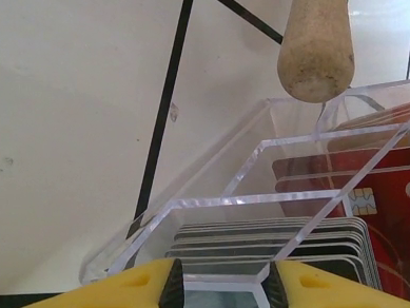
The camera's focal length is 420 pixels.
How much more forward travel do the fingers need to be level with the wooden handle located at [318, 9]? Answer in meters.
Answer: 0.060 meters
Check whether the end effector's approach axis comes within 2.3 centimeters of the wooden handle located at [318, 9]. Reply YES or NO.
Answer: NO
